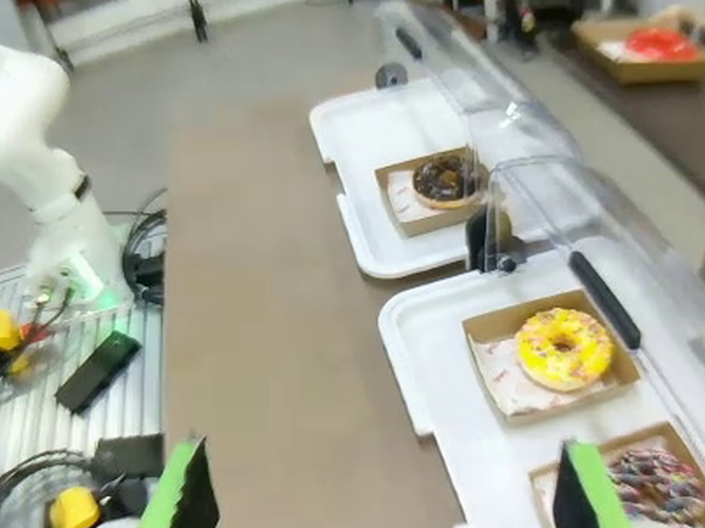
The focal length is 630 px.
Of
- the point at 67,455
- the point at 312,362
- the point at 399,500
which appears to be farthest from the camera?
the point at 67,455

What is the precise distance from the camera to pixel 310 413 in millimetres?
628

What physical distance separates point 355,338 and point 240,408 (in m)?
0.15

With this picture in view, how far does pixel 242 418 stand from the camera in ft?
2.09

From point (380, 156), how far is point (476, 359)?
416 millimetres

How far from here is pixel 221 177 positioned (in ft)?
3.25

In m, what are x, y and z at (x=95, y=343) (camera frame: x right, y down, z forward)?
(-0.415, 0.127, 0.965)

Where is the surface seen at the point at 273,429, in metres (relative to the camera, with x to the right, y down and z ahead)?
(-0.079, 0.166, 0.622)

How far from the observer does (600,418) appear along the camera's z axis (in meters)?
0.55

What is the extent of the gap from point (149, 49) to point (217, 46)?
56.6 cm

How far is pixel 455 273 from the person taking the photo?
73.7cm

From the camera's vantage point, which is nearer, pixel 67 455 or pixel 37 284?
pixel 67 455

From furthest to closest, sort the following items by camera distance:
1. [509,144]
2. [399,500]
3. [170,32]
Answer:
[170,32] → [509,144] → [399,500]

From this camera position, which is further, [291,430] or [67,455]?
[67,455]

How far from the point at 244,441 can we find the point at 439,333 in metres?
0.23

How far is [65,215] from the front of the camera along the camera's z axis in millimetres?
961

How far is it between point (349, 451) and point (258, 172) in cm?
53.1

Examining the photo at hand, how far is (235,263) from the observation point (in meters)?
0.82

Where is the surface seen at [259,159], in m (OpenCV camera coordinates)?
(-0.149, -0.167, 1.005)

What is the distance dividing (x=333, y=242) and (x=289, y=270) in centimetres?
6.9

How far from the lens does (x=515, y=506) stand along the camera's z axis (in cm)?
50.8

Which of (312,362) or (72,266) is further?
(72,266)

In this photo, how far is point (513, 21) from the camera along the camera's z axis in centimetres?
298.7
